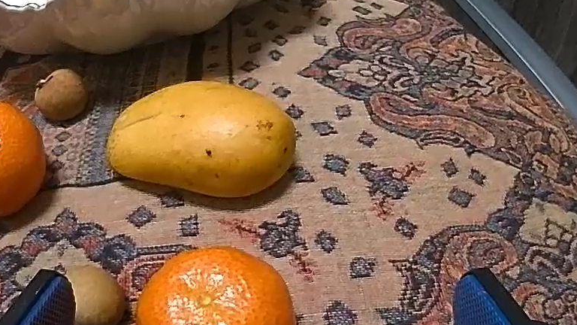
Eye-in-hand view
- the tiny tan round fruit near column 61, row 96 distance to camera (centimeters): 21
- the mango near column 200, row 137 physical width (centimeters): 4
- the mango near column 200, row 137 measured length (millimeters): 73
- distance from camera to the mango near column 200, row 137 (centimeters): 16
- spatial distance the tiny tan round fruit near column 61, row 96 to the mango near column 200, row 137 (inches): 3
